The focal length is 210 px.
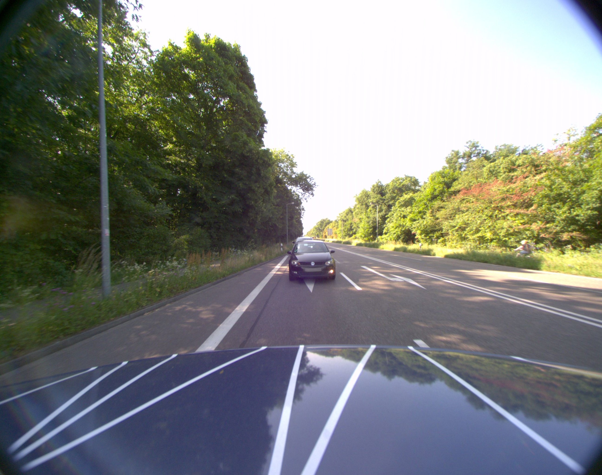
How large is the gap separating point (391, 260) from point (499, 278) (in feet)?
22.4

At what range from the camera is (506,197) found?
57.8 ft

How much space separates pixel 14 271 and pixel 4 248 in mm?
658

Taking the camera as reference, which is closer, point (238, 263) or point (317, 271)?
point (317, 271)

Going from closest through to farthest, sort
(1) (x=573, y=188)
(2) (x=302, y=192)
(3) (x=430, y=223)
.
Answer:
(1) (x=573, y=188) → (3) (x=430, y=223) → (2) (x=302, y=192)

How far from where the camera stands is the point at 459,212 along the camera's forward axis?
26126mm

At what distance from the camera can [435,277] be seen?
329 inches

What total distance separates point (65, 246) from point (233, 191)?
494 inches

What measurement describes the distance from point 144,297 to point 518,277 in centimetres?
1328

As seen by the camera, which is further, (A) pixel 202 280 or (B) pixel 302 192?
(B) pixel 302 192

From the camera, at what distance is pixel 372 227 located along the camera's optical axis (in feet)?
164

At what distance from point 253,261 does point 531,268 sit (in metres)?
14.1

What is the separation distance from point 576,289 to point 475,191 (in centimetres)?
1650

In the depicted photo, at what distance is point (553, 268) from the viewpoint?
9619 mm

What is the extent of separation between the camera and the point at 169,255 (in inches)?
414

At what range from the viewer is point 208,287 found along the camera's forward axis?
23.2 ft

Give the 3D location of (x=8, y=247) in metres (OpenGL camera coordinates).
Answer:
(-7.91, -0.19, -5.70)

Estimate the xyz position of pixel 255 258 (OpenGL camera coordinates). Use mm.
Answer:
(-2644, -1054, -11881)

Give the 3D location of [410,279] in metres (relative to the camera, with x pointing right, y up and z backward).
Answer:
(4.15, -1.51, -8.12)

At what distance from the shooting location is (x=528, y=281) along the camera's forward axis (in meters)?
7.91

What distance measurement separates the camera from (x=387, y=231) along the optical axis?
1579 inches

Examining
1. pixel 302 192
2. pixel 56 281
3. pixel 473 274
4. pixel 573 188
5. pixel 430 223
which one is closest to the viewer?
pixel 56 281

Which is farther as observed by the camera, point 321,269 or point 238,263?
point 238,263
